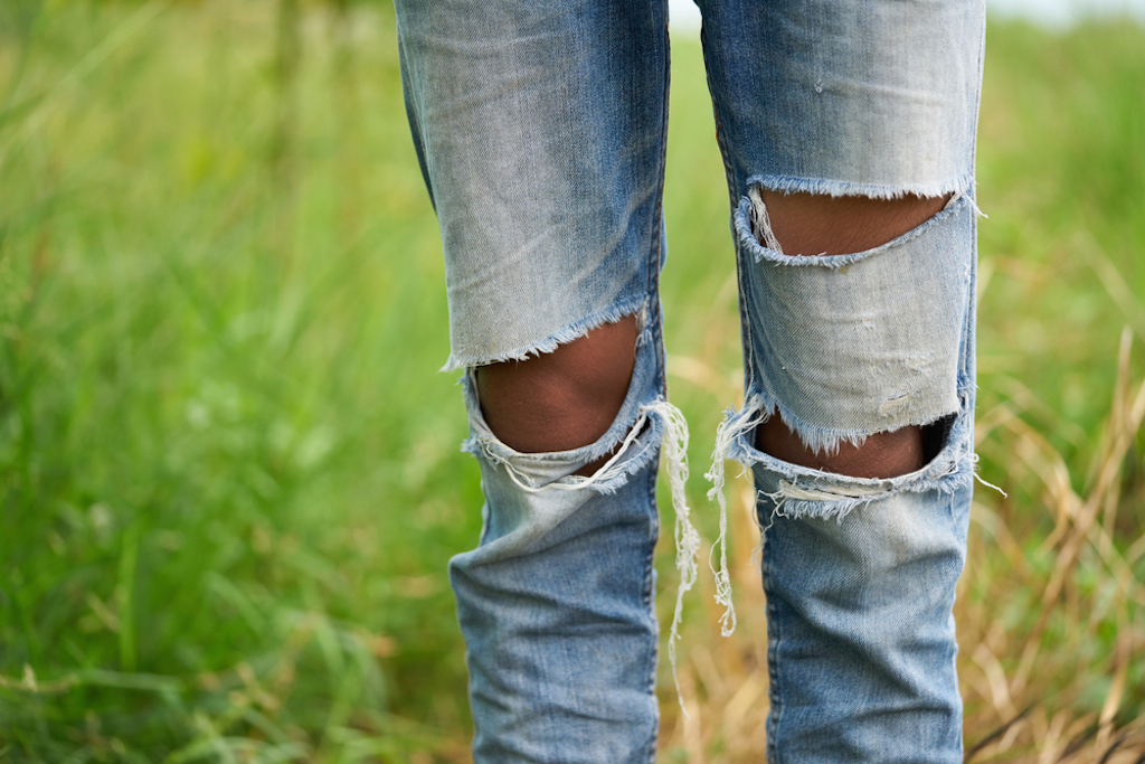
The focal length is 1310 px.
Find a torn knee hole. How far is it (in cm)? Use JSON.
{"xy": [835, 220], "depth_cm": 83.4}
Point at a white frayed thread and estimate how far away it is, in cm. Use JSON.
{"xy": [682, 518], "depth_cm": 98.2}
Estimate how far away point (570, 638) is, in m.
0.981
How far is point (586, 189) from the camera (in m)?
0.897
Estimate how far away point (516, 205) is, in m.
0.883
